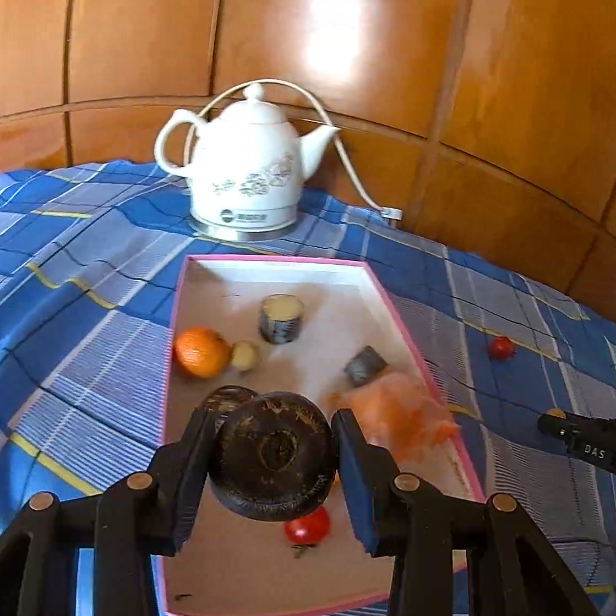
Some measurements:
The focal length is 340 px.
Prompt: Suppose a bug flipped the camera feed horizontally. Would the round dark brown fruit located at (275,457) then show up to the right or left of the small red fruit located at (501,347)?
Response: Right.

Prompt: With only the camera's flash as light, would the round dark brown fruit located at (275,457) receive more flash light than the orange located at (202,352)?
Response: Yes.

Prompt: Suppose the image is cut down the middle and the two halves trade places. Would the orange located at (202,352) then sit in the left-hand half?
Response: No.

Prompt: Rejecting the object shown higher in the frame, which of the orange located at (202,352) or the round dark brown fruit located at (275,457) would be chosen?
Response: The round dark brown fruit.

